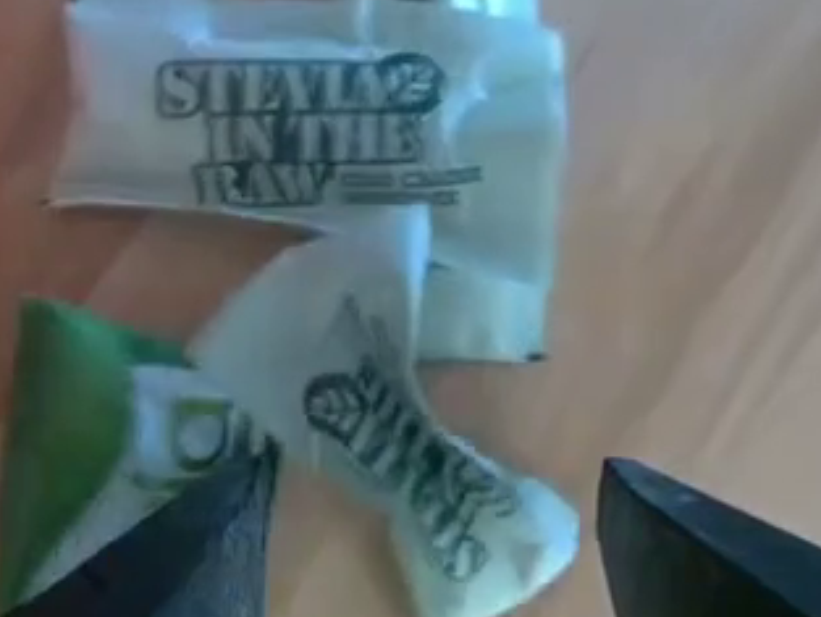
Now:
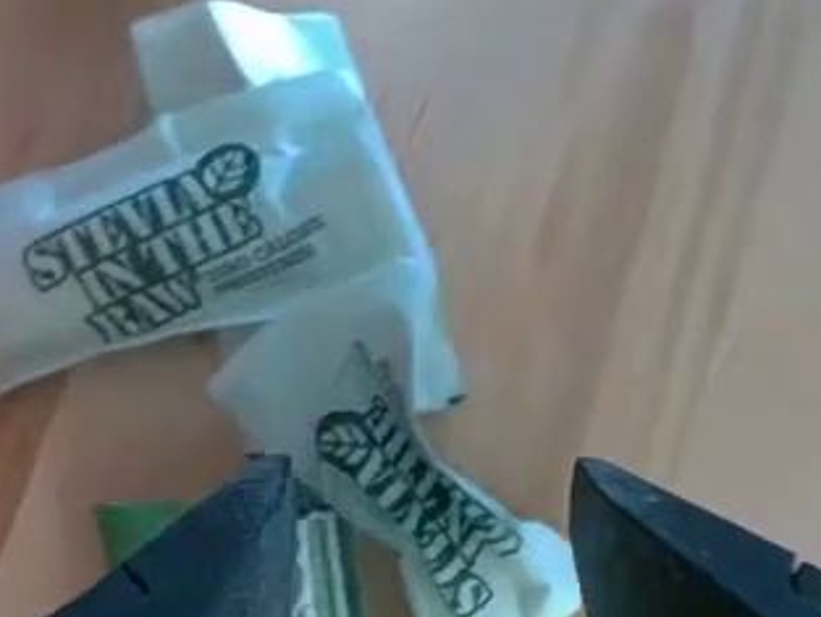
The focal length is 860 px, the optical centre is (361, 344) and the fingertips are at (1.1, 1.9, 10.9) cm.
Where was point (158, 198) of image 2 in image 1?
[331, 76]
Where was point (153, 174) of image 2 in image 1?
[332, 49]
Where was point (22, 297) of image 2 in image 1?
[137, 115]
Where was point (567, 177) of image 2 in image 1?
[700, 173]
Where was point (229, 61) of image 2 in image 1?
out of view
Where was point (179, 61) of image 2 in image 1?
out of view
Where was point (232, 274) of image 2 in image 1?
[368, 187]
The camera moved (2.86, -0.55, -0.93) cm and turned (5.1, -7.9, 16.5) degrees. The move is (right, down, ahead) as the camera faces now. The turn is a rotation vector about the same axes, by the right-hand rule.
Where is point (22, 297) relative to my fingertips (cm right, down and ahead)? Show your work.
Match in image 1: (137, 115)
Lens distortion: small
With the camera's turn undone = (137, 115) rotated by (-5.1, 7.9, -16.5) degrees = (219, 253)
Disparity in x = 219 - 22 = 197 px
Pixels from centre = 219 - 361 = -142 px
Depth = (focal length × move right - pixels from centre × move ahead) / disparity = (860 × 2.86 - (-142) × (-0.93)) / 197 = (2459.6 - 132.06) / 197 = 2327.54 / 197 = 11.8 cm
Right of the camera = (x - centre x) × depth / focal length = (22 - 361) × 11.8 / 860 = -4.7 cm
Down from the camera = (y - centre y) × depth / focal length = (297 - 344) × 11.8 / 860 = -0.6 cm
Offset = (right, down, depth) - fingertips = (-4.7, -0.6, 11.8) - (1.1, 1.9, 10.9) = (-5.8, -2.5, 0.9) cm
Between the fingers? no
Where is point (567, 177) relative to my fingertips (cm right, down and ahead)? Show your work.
Match in image 1: (700, 173)
Lens distortion: small
With the camera's turn undone = (700, 173) rotated by (-5.1, 7.9, -16.5) degrees = (780, 132)
Disparity in x = 780 - 567 = 213 px
Pixels from centre = 780 - 361 = 419 px
Depth = (focal length × move right - pixels from centre × move ahead) / disparity = (860 × 2.86 - 419 × (-0.93)) / 213 = (2459.6 - (-389.67)) / 213 = 2849.27 / 213 = 13.4 cm
Right of the camera = (x - centre x) × depth / focal length = (567 - 361) × 13.4 / 860 = 3.2 cm
Down from the camera = (y - centre y) × depth / focal length = (177 - 344) × 13.4 / 860 = -2.6 cm
Offset = (right, down, depth) - fingertips = (3.2, -2.6, 13.4) - (1.1, 1.9, 10.9) = (2.1, -4.5, 2.5) cm
Between the fingers? no
